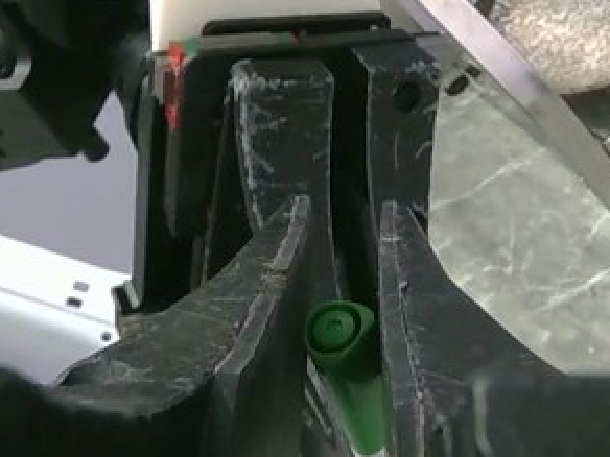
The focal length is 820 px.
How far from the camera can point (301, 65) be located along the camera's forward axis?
17.8 centimetres

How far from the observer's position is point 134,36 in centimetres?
25.3

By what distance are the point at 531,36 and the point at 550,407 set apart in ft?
2.046

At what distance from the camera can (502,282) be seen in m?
0.561

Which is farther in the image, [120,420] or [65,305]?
[65,305]

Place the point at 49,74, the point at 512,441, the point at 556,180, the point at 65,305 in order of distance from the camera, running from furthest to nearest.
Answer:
the point at 556,180 > the point at 65,305 > the point at 49,74 > the point at 512,441

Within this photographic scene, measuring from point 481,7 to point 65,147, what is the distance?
1.590 feet

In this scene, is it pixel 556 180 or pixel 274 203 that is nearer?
pixel 274 203

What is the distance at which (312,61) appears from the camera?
0.180 meters

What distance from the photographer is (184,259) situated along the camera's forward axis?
0.722 feet

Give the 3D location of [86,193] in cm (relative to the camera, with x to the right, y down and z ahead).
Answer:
(-20.0, -3.4, 77.5)

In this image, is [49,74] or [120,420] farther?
[49,74]

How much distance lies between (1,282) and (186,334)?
1.348 feet

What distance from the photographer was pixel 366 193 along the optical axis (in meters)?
0.191

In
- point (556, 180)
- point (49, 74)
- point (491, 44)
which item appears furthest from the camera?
point (556, 180)

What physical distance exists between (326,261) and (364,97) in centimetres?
3.8

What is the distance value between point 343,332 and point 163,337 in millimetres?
46

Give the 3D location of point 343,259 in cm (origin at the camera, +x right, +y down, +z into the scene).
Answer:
(0.9, 0.7, 19.3)

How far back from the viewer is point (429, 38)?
208 mm

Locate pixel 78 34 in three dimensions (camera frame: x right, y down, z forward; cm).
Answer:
(-7.2, -6.2, 26.2)

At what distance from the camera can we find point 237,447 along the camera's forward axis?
7.3 cm

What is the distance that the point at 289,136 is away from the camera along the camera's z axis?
0.584ft

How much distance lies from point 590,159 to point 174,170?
33.4 centimetres
